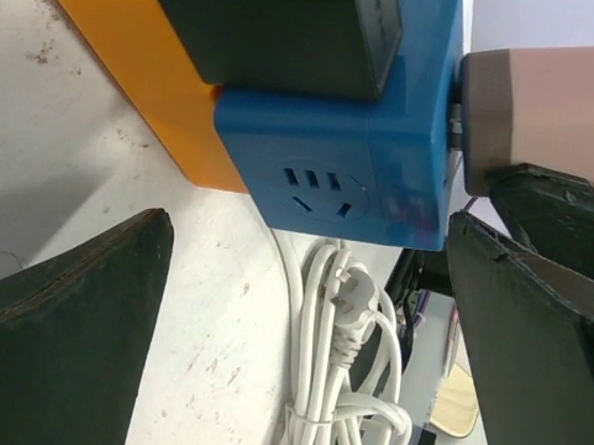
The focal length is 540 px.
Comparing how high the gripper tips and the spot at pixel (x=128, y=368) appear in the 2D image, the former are higher.
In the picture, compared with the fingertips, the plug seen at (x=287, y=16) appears higher.
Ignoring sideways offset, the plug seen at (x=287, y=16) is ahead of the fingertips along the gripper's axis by 1.4 cm.
